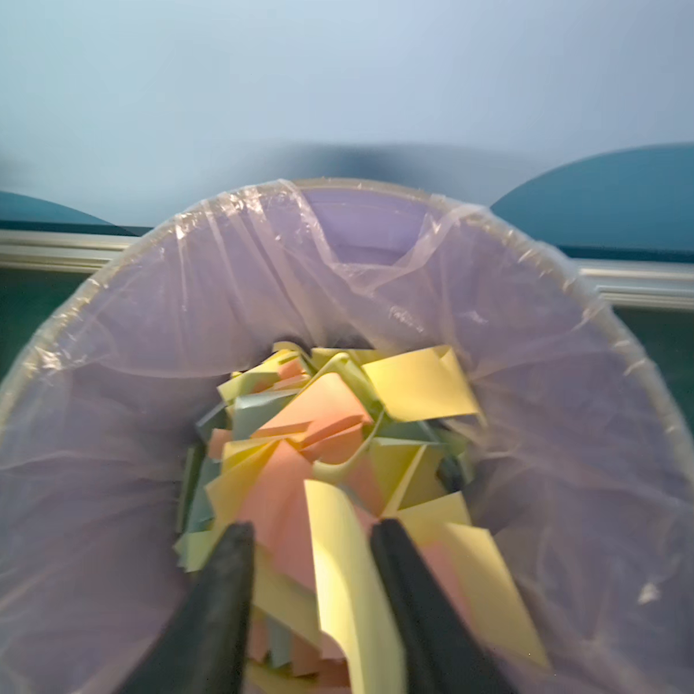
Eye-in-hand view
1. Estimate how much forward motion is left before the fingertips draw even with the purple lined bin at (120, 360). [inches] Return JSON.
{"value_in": 3.9}
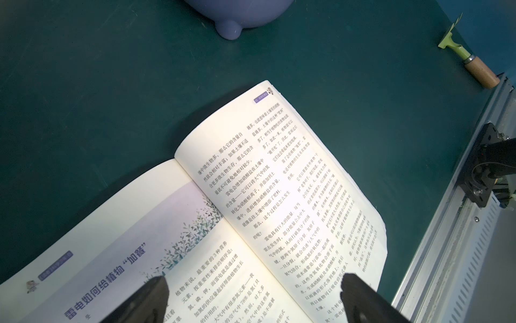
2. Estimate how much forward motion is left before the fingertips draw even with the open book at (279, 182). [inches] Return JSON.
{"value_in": 3.7}
